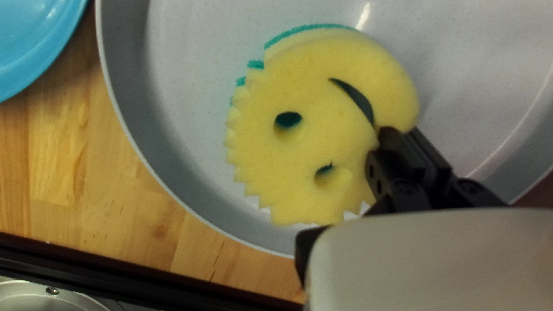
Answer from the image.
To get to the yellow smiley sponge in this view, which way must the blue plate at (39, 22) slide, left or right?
right
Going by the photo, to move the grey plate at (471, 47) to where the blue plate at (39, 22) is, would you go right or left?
left
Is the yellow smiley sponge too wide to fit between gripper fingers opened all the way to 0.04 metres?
yes
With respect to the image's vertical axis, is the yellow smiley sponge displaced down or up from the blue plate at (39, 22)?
down
